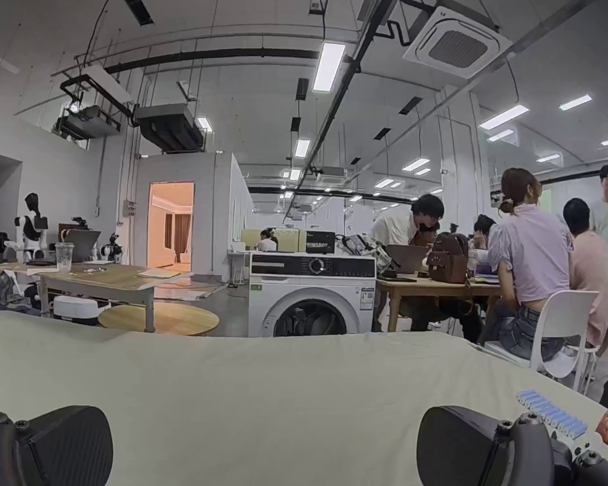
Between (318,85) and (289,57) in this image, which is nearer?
(318,85)

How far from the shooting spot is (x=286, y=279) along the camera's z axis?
46.84 inches

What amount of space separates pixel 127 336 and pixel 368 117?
8834 mm

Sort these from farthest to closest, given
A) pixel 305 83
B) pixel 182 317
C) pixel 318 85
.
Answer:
1. pixel 305 83
2. pixel 318 85
3. pixel 182 317

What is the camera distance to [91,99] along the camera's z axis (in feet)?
12.696

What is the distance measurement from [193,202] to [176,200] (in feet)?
2.322

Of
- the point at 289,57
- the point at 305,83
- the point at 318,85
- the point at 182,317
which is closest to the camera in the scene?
the point at 182,317

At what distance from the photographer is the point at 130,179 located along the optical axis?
5361 mm

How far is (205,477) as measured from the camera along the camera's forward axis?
0.239 metres

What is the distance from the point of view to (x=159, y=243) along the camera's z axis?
611.3 centimetres

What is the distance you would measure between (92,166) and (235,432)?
667.7 cm

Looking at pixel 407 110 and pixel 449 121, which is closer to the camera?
pixel 449 121

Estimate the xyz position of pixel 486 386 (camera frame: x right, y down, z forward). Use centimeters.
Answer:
(45.4, 32.0, 50.7)

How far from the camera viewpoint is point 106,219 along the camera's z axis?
4.826 m

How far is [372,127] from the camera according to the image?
27.435 feet

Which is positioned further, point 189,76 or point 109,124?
point 189,76

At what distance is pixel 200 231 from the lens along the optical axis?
19.317 feet

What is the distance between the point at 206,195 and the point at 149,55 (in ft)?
11.431

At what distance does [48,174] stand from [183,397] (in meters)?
5.620

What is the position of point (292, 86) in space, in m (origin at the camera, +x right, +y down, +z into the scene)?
(-0.172, -4.159, 6.540)

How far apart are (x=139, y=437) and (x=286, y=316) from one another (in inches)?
37.37

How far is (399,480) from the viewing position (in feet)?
0.832

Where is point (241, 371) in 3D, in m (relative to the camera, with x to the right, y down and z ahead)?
(-0.145, 0.306, 0.592)
